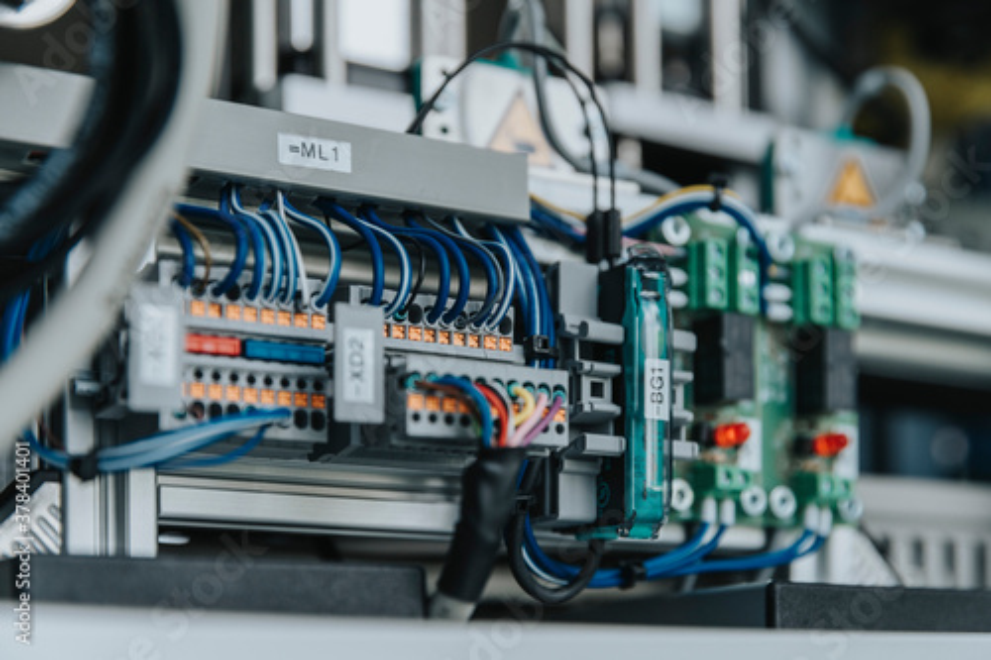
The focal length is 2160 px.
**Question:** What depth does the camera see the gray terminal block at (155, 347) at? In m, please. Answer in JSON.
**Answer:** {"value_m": 0.693}

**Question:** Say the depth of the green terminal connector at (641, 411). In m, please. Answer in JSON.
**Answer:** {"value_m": 0.771}

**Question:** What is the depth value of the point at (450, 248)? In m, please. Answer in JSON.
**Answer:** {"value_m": 0.777}

